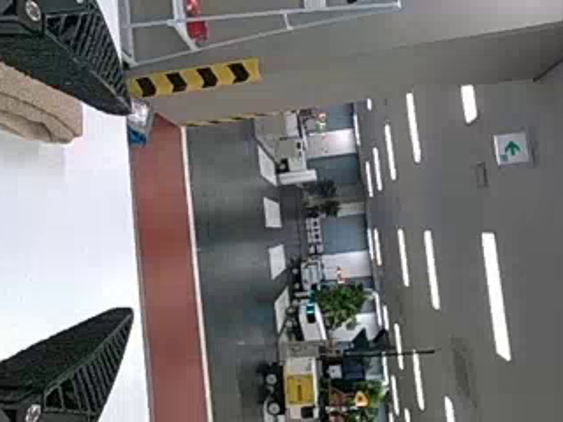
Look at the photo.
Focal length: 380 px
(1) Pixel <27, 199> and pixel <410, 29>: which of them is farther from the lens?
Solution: pixel <410, 29>
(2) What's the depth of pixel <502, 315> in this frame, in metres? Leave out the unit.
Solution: 3.76
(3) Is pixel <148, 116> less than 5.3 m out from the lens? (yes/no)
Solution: Yes
